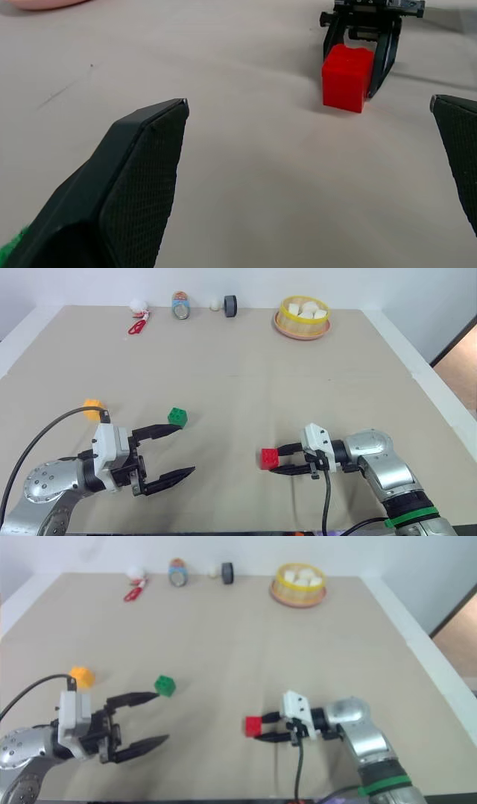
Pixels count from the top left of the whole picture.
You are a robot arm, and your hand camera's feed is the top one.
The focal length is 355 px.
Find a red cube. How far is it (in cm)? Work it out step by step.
Pixel: (348, 78)
Opposite edges: (339, 109), (350, 48)
Apparent size = sqrt((350 - 339)**2 + (109 - 48)**2) = 62 px
Real size ~ 4.7 cm
Depth = focal length * real size / apparent size = 355 * 4.7 / 62 = 26.9 cm
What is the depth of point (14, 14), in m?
0.55
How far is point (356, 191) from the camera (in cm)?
20.7
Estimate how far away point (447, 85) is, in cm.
28.6
